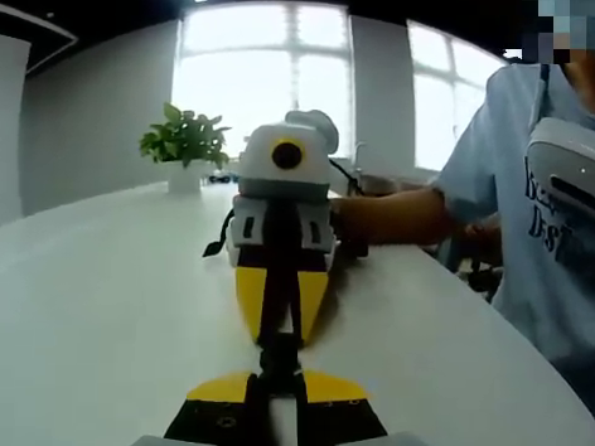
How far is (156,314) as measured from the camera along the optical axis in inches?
6.84

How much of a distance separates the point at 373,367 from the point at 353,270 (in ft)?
0.47

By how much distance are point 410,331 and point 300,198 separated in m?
0.14

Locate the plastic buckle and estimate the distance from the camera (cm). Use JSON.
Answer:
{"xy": [280, 358], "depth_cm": 12.5}

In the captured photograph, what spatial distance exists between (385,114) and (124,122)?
2329 millimetres

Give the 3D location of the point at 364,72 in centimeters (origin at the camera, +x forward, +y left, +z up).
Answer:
(205.1, -62.4, 133.7)

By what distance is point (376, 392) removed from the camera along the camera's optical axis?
11.6 centimetres

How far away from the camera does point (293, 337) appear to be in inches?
5.83

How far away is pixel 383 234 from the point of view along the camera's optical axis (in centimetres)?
35.3

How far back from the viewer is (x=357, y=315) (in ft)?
0.63

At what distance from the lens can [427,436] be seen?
83mm

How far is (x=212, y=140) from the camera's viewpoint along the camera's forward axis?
3.014 ft

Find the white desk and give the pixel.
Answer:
(43, 350)

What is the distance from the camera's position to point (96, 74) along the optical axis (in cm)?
177.5

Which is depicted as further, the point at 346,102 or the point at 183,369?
the point at 346,102

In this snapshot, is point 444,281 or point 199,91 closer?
point 444,281

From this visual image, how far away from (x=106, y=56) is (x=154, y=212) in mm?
2566

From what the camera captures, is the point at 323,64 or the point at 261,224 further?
the point at 323,64

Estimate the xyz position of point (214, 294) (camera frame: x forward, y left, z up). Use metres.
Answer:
(0.213, 0.070, -0.060)
